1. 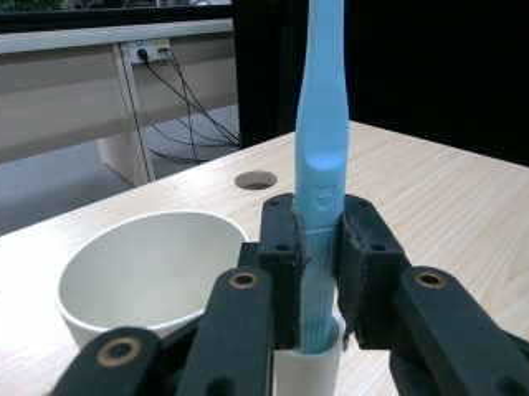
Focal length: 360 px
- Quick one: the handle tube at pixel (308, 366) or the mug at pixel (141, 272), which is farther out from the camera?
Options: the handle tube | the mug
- the mug
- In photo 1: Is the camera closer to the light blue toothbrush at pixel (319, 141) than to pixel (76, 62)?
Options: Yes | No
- Yes
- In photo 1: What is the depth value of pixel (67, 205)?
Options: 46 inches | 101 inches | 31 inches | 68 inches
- 68 inches
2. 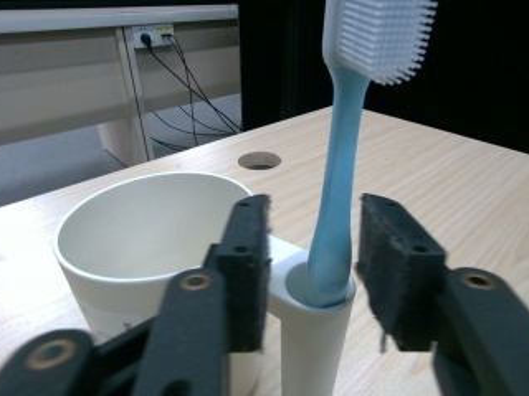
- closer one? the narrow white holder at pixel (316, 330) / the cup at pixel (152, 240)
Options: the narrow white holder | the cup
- the narrow white holder
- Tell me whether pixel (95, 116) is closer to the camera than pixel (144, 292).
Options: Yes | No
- No
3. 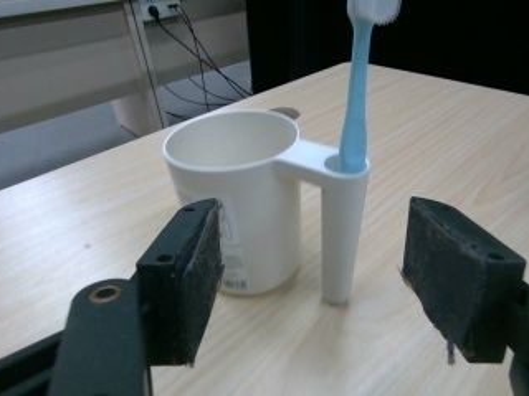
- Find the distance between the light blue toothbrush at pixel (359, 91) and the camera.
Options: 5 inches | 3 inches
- 5 inches
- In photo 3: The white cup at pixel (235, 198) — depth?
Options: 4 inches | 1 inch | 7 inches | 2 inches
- 7 inches
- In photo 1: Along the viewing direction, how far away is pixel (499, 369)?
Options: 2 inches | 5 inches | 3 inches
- 2 inches
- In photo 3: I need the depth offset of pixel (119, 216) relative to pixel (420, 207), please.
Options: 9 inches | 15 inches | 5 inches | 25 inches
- 9 inches
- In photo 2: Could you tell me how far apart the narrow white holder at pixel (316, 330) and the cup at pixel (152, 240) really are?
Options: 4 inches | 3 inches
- 4 inches
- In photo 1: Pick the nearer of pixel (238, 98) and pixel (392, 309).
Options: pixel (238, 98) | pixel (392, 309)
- pixel (392, 309)
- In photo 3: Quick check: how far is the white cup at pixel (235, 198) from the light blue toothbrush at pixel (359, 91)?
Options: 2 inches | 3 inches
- 3 inches
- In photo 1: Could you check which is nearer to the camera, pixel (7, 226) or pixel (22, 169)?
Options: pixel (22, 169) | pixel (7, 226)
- pixel (7, 226)
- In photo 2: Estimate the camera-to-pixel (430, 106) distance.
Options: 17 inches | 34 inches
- 34 inches
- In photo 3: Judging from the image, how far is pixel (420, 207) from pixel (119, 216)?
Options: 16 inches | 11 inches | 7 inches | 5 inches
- 11 inches
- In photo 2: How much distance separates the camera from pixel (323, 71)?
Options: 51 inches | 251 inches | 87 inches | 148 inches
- 51 inches
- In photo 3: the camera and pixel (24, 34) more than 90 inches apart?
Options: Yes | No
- No
